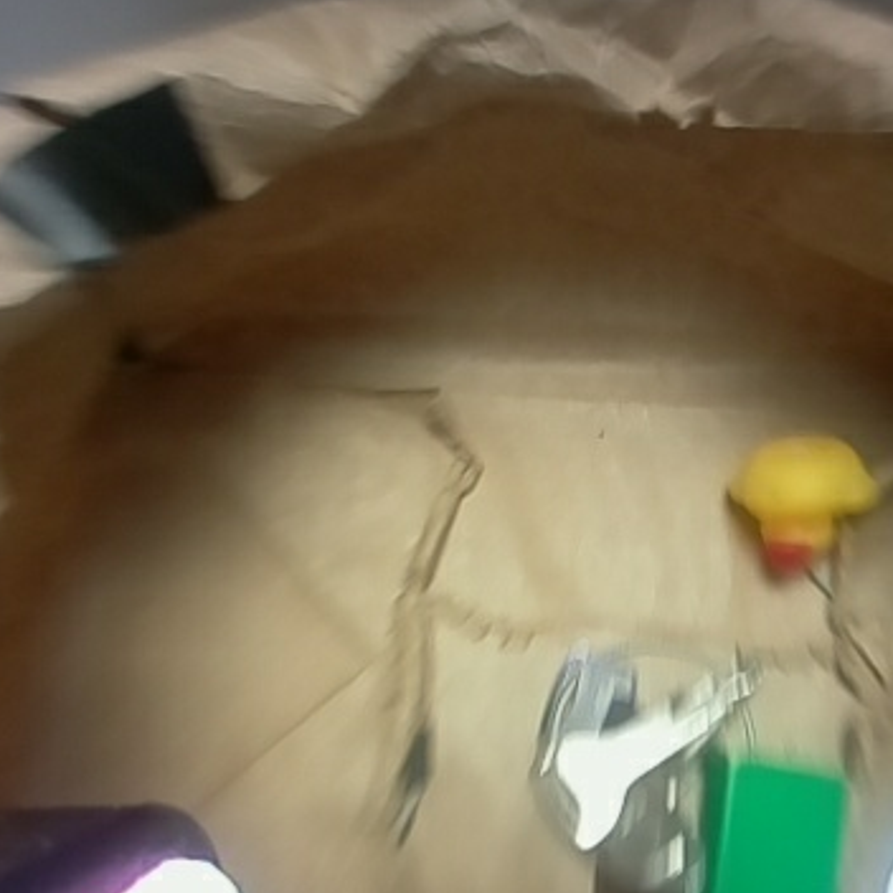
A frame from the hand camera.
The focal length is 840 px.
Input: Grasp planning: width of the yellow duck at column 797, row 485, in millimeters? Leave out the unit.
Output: 30
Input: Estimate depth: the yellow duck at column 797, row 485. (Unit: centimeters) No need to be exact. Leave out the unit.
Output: 20
